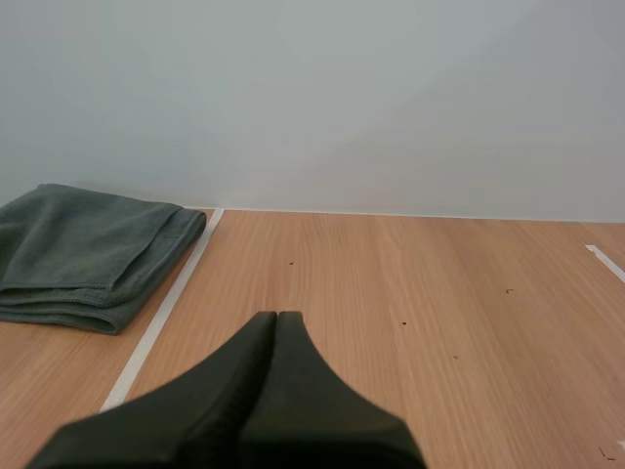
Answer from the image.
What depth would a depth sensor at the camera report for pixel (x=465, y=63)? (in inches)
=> 15 in
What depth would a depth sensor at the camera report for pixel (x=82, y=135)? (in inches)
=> 18 in
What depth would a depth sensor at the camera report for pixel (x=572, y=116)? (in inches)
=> 16 in
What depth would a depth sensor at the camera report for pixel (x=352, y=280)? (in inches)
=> 15 in
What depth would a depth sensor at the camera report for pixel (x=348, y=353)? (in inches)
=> 12 in
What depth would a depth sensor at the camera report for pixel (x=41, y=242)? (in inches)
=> 14 in
